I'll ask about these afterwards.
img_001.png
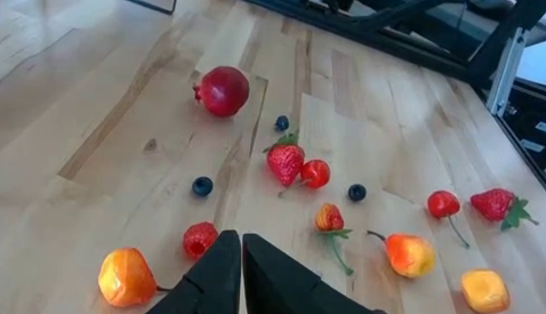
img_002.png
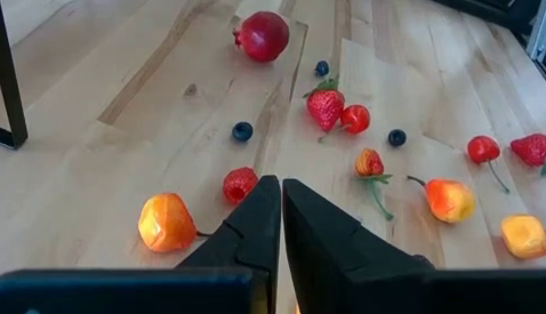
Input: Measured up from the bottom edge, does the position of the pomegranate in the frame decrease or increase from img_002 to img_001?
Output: decrease
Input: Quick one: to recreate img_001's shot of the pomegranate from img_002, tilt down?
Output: no
